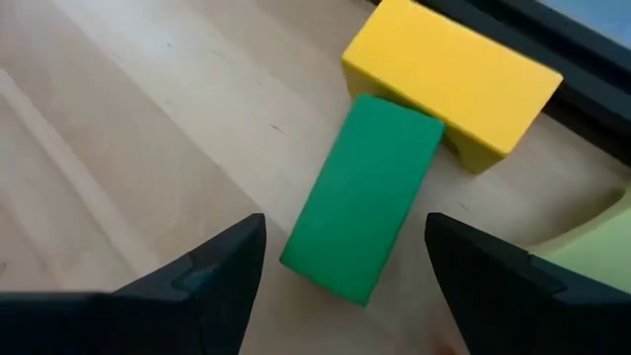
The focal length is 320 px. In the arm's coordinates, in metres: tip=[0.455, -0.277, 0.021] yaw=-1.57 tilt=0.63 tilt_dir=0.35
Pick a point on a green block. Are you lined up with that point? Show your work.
Green block: at (365, 197)
Spot straight below the gripper: (344, 229)
Error right in the image ≈ 0.008 m
Error up in the image ≈ 0.008 m
Image right, in the arm's axes = (cos(yaw), sin(yaw)) = (cos(-1.57), sin(-1.57)) = (0.001, -1.000)
Image up, in the arm's axes = (-sin(yaw), cos(yaw)) = (1.000, 0.001)
Move = error right × image right + error up × image up = 0.008 × (0.001, -1.000) + 0.008 × (1.000, 0.001) = (0.008, -0.008) m
New position = tip + move = (0.455, -0.277) + (0.008, -0.008) = (0.463, -0.285) m
Distance to move = √(0.008² + (-0.008)²) = 0.011 m
Lined up (within 0.02 m)? 0.011 < 0.02, so yes
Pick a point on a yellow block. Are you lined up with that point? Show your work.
Yellow block: at (454, 80)
Spot straight below the gripper: (344, 229)
Error right in the image ≈ 0.036 m
Error up in the image ≈ 0.044 m
Image right, in the arm's axes = (cos(yaw), sin(yaw)) = (cos(-1.57), sin(-1.57)) = (0.001, -1.000)
Image up, in the arm's axes = (-sin(yaw), cos(yaw)) = (1.000, 0.001)
Move = error right × image right + error up × image up = 0.036 × (0.001, -1.000) + 0.044 × (1.000, 0.001) = (0.044, -0.036) m
New position = tip + move = (0.455, -0.277) + (0.044, -0.036) = (0.499, -0.313) m
Distance to move = √(0.044² + (-0.036)²) = 0.057 m
Lined up (within 0.02 m)? 0.057 ≥ 0.02, so no
